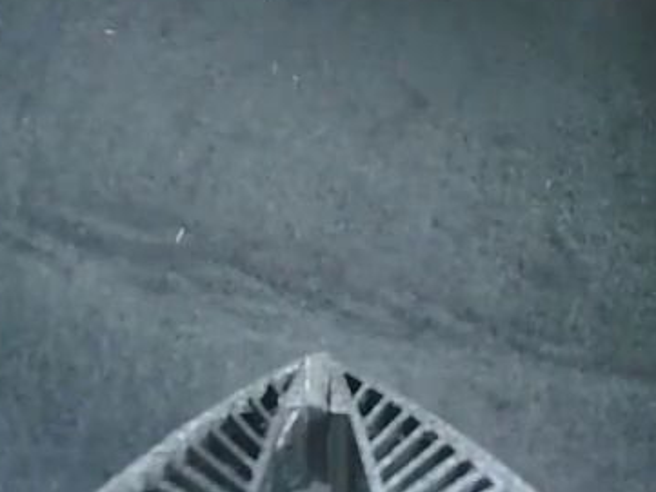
Operator: How far is the spot at pixel [139, 407] from where the picture was taken, in millimeters? Digits only.
Robot: 233
Operator: Which one is less deep in the scene, the spot at pixel [397, 151] or the spot at pixel [4, 316]?
Robot: spot at pixel [4, 316]
Operator: Give me the range from the camera to the spot at pixel [462, 249]. Give it in millimeters. Digits only.
Robot: 266
Operator: Looking at this photo, what's the depth of the spot at pixel [68, 62], in millimeters? Digits only.
Robot: 293
